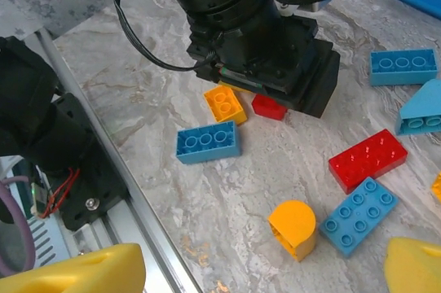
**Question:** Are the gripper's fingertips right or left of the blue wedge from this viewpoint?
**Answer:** left

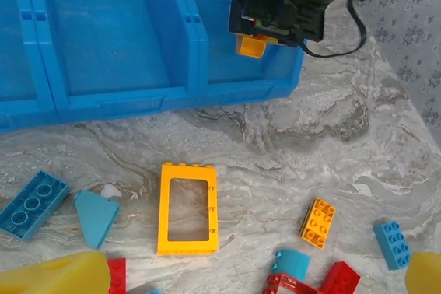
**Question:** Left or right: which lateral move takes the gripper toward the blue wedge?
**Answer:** left

